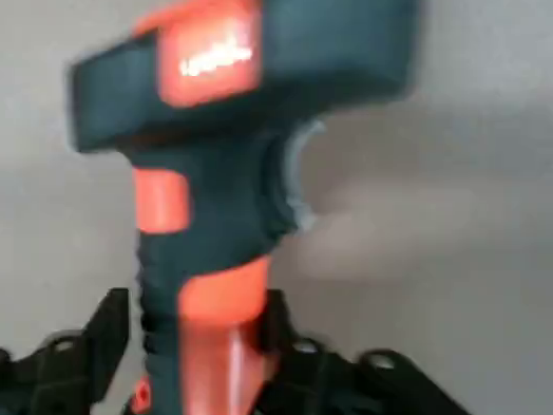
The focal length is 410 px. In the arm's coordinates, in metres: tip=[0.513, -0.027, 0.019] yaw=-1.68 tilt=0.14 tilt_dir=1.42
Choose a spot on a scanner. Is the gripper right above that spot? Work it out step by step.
Scanner: at (216, 200)
Where the gripper would land: (196, 307)
Offset right in the picture ≈ 0.011 m
Offset up in the picture ≈ 0.046 m
Picture right, in the arm's axes = (cos(yaw), sin(yaw)) = (cos(-1.68), sin(-1.68)) = (-0.109, -0.994)
Picture up, in the arm's axes = (-sin(yaw), cos(yaw)) = (0.994, -0.109)
Move = offset right · picture right + offset up · picture up = 0.011 · (-0.109, -0.994) + 0.046 · (0.994, -0.109) = (0.045, -0.016) m
Goal = tip + move = (0.513, -0.027) + (0.045, -0.016) = (0.558, -0.043) m
Length of the move = √(0.045² + (-0.016)²) = 0.048 m
Lined up (within 0.02 m)? 0.048 ≥ 0.02, so no
